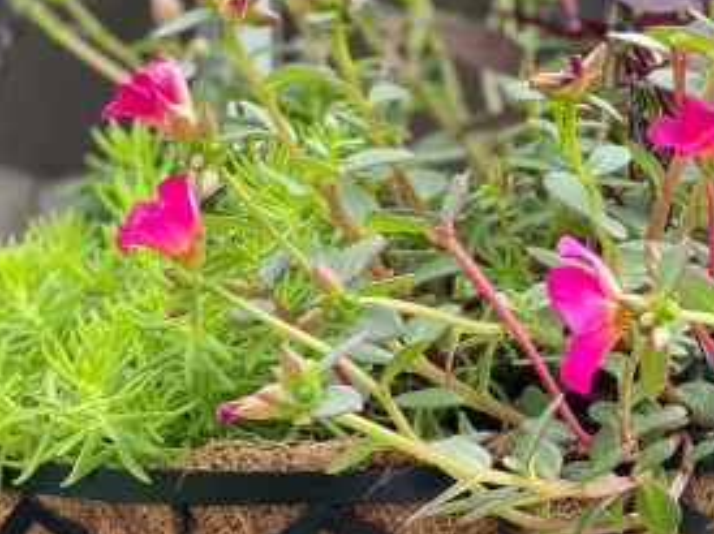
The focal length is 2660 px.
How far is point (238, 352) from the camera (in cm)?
98.7
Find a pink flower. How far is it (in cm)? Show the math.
Position in the image: (587, 311)
Edge pixels: (577, 243), (587, 389)
Span in the image = sqrt((587 - 577)^2 + (389 - 243)^2) = 146 px
Real span ≈ 4.7 cm
Distance = focal length * real span / span in the image = 2660 * 4.7 / 146 = 85.6 cm
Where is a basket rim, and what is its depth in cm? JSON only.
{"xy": [246, 480], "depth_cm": 93.6}
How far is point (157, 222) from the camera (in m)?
0.87
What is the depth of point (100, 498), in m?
0.96
